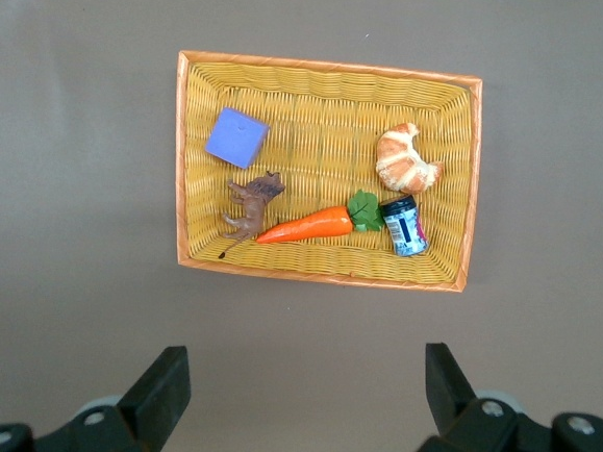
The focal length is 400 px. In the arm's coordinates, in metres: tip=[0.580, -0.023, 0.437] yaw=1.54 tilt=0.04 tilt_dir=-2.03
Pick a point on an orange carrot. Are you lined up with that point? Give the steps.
Orange carrot: at (331, 222)
Spot straight below the gripper: (336, 218)
Error right in the picture ≈ -0.007 m
Error up in the picture ≈ -0.006 m
Picture right, in the arm's axes = (cos(yaw), sin(yaw)) = (cos(1.54), sin(1.54)) = (0.031, 1.000)
Picture up, in the arm's axes = (-sin(yaw), cos(yaw)) = (-1.000, 0.031)
Move = error right × picture right + error up × picture up = -0.007 × (0.031, 1.000) + (-0.006) × (-1.000, 0.031) = (0.006, -0.007) m
New position = tip + move = (0.580, -0.023) + (0.006, -0.007) = (0.586, -0.030) m
Distance to move = √(0.006² + (-0.007)²) = 0.009 m
Lined up (within 0.02 m)? 0.009 < 0.02, so yes
